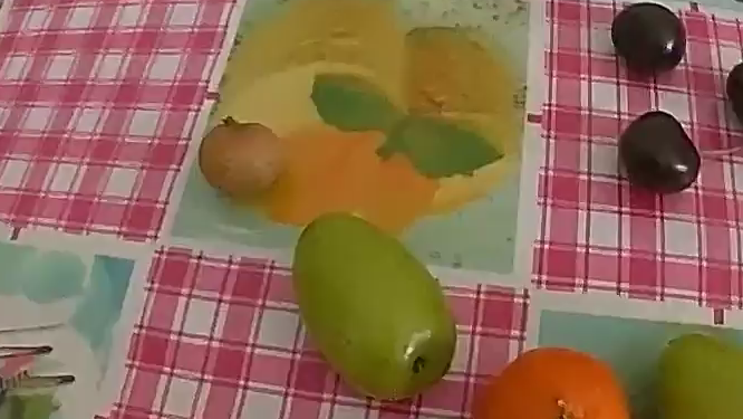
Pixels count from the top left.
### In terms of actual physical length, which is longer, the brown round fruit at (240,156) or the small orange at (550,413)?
small orange

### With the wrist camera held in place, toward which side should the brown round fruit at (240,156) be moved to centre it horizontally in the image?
right

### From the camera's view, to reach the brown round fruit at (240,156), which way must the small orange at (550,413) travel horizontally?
left

